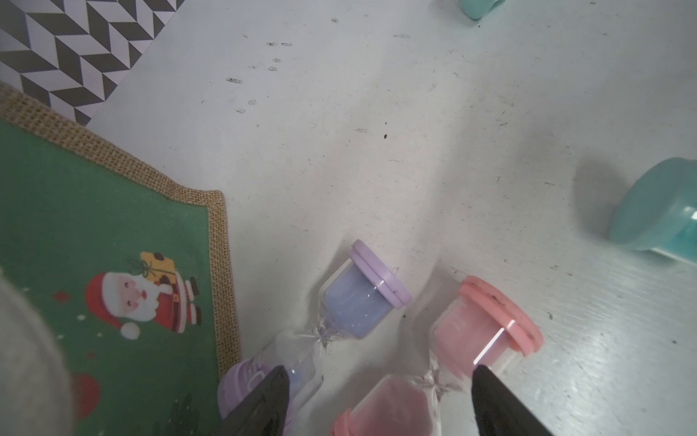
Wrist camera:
Query: From the wrist camera view, is the pink hourglass @ (475, 331) on the gripper's left side?
Result: No
Query: Determine the axial distance between the fingertips and the purple hourglass @ (358, 298). (in centimetres)
Result: 3.6
Query: Give me the side offset to the purple hourglass @ (358, 298), measured from the fingertips. (in centimetres) Use signs: + is right.
Result: -0.2
Query: how far do I still have to push forward to be even with the pink hourglass @ (475, 331)
(in centimetres)
Result: 2.0
